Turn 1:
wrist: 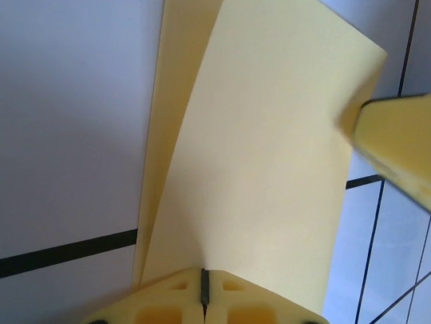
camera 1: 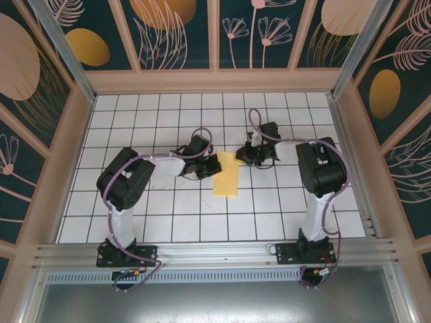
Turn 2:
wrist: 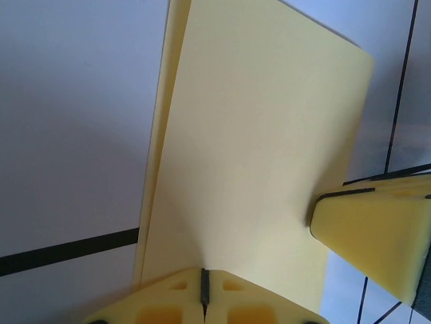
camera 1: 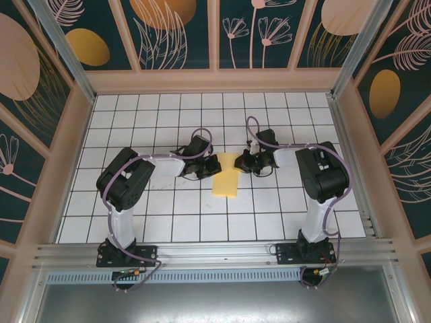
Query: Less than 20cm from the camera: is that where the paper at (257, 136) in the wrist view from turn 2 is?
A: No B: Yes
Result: B
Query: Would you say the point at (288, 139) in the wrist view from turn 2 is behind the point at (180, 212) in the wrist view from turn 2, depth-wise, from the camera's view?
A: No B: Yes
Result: B
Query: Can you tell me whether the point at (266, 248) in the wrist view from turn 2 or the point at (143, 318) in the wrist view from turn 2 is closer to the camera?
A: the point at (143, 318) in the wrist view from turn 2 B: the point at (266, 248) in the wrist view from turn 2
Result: A
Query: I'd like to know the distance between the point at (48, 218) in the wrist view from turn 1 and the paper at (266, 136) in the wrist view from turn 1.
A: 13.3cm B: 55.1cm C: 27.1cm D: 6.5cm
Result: D
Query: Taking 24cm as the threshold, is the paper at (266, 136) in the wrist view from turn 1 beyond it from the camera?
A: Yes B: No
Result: B
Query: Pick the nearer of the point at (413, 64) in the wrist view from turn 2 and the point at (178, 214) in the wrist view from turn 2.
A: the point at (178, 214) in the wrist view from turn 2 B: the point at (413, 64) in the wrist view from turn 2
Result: A
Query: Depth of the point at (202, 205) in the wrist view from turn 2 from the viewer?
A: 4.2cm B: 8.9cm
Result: B
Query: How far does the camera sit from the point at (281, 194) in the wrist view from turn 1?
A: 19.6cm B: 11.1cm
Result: B
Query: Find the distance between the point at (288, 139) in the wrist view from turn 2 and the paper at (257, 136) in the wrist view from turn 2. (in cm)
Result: 1.6cm
